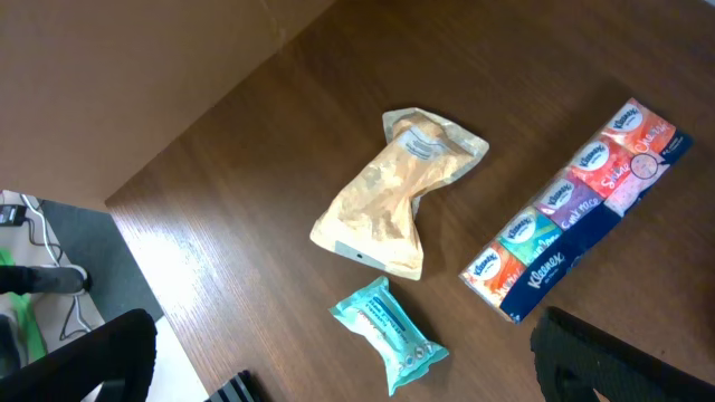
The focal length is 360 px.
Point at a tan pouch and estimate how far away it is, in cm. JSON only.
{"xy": [363, 229], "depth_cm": 44.2}
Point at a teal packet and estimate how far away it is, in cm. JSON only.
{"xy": [371, 313], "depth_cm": 40.8}
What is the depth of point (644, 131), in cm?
37.4
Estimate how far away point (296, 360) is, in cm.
45.1
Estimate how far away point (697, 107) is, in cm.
42.3
